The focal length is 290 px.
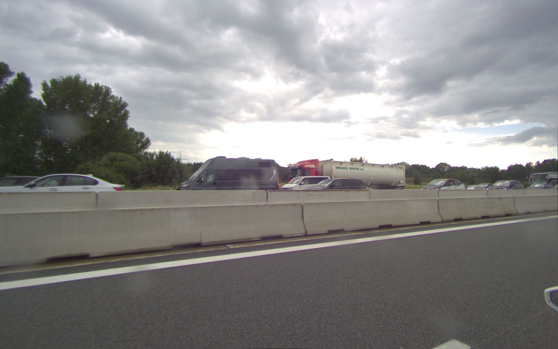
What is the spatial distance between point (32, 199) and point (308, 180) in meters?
19.5

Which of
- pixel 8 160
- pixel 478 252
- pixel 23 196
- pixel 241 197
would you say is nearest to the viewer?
pixel 478 252

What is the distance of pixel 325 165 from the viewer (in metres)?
32.4

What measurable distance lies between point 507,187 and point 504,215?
1455 cm

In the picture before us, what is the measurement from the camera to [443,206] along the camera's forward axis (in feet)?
35.5

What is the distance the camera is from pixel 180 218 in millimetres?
6072

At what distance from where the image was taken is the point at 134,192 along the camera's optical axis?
9.56 meters

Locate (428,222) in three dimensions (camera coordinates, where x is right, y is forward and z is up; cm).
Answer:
(510, 989, -153)

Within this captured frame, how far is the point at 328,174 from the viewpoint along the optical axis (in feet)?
106

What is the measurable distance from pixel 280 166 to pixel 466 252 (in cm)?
1382

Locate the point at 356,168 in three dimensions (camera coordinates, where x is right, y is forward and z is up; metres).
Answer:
(8.66, 33.04, 0.93)

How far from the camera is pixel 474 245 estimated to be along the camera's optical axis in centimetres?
654

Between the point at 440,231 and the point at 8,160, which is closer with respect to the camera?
the point at 440,231

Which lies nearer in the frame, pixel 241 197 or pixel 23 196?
pixel 23 196

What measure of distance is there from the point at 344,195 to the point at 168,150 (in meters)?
53.5

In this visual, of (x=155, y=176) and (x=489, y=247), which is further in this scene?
(x=155, y=176)

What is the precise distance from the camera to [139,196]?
31.5 ft

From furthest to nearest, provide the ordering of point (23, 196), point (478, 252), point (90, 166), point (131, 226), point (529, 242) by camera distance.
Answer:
1. point (90, 166)
2. point (23, 196)
3. point (529, 242)
4. point (478, 252)
5. point (131, 226)

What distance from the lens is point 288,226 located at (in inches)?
288

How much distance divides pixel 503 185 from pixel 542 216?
61.1ft

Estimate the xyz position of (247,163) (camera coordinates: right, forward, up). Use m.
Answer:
(-2.12, 17.99, 0.76)

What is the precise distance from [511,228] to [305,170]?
21506 mm

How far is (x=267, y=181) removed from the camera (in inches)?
732
